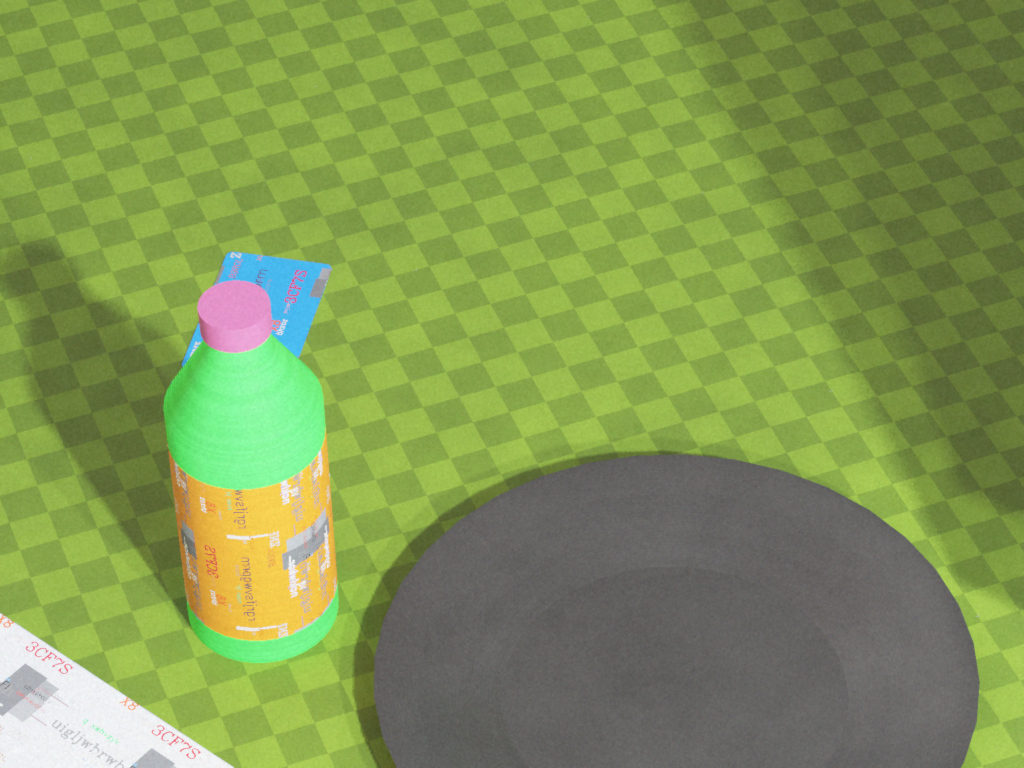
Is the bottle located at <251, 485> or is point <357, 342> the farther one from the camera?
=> point <357, 342>
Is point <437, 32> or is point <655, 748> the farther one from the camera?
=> point <437, 32>
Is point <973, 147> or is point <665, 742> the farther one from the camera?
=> point <973, 147>
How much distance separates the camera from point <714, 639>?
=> 1.52 m
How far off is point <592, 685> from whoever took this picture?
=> 1.51 m
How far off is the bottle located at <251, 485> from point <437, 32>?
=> 0.46 m
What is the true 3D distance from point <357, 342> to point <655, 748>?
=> 0.29 m
